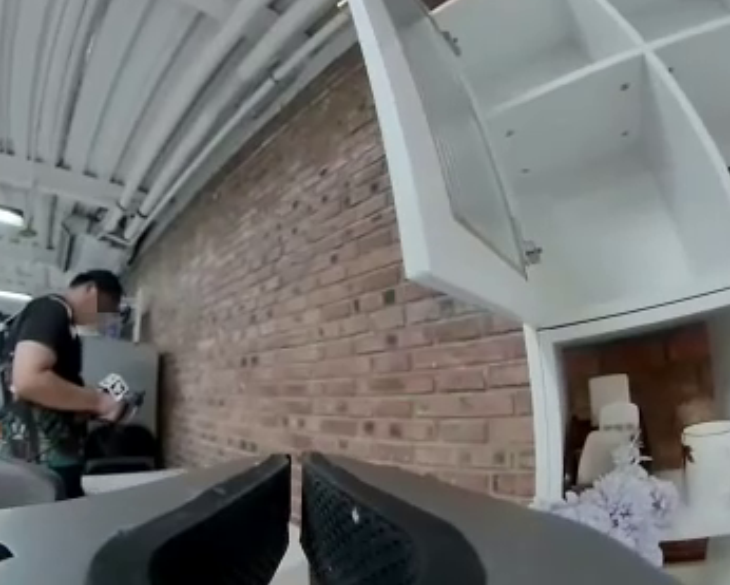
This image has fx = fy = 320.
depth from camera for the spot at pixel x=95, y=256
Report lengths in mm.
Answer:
Close to 2632mm.
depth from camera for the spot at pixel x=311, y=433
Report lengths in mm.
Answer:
Close to 979mm.
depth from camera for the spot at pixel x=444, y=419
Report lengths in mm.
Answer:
Close to 746mm.
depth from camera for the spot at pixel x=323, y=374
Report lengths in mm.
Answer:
Close to 996mm.
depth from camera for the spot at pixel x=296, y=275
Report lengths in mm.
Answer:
Close to 1163mm.
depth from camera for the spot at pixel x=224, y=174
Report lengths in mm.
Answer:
Close to 1741mm.
